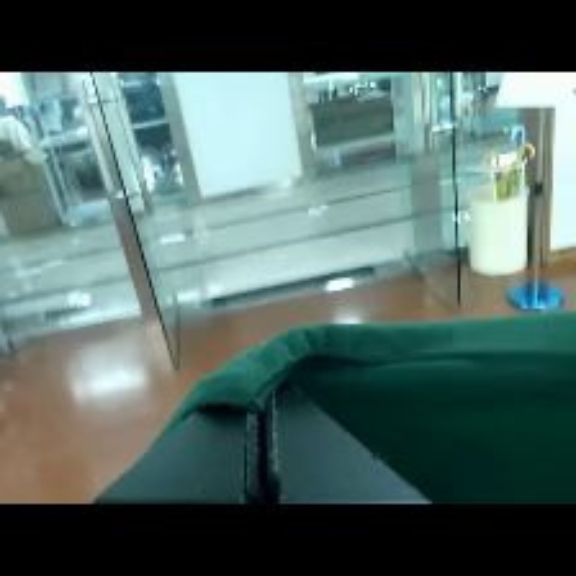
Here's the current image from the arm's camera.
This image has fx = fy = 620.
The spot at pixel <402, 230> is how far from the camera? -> 1.50 m
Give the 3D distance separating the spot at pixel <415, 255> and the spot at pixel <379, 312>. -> 0.23 m
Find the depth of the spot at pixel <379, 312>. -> 1.40 m
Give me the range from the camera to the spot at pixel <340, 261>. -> 1.53 m
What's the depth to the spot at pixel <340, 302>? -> 1.47 m
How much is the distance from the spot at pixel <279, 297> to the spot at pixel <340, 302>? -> 0.16 m
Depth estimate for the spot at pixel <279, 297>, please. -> 1.54 m
